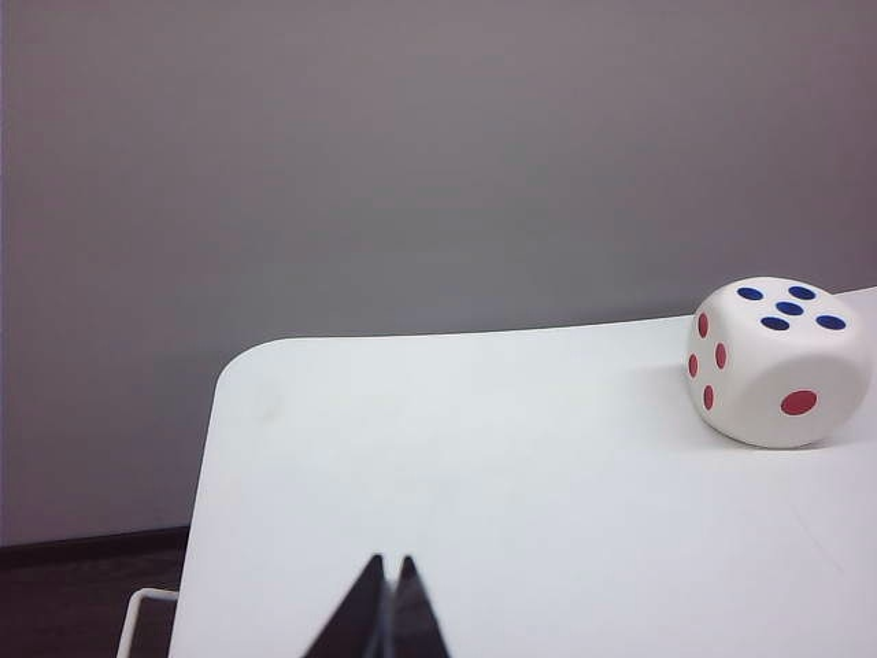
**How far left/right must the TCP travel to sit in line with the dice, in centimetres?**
Right by 20.0 cm.

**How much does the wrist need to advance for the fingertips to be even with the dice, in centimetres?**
Approx. 24.9 cm.

